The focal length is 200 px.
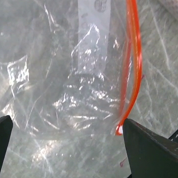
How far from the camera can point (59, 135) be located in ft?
1.16

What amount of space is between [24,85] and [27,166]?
151 millimetres

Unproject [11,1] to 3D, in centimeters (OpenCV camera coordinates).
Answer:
(-12.6, -14.3, 31.7)

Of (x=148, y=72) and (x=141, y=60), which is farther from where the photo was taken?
(x=148, y=72)

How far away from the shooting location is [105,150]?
0.37m

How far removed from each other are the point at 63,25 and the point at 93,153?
23.9 cm

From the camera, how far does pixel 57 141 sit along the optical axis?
0.35 metres

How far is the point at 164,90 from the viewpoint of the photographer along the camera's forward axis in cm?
38.3

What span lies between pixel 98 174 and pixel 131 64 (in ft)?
0.72

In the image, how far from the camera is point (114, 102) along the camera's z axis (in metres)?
0.37

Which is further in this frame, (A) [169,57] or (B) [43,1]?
(A) [169,57]

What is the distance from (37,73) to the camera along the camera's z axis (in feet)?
1.10

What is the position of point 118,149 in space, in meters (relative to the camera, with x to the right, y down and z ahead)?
(0.057, 0.117, 0.378)

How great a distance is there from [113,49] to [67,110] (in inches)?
5.38

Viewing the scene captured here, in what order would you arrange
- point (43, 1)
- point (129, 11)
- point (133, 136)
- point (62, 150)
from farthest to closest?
point (62, 150) > point (43, 1) > point (129, 11) > point (133, 136)

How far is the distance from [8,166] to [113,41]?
0.971 ft

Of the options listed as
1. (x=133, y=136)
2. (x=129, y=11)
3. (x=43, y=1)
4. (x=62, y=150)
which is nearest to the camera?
(x=133, y=136)

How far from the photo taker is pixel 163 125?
1.280 feet

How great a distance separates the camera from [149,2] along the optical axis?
14.16 inches

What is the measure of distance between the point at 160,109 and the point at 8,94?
0.927ft

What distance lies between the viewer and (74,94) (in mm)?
351

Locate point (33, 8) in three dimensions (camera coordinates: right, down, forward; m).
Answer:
(-0.092, -0.133, 0.324)

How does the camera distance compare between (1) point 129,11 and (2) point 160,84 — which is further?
(2) point 160,84
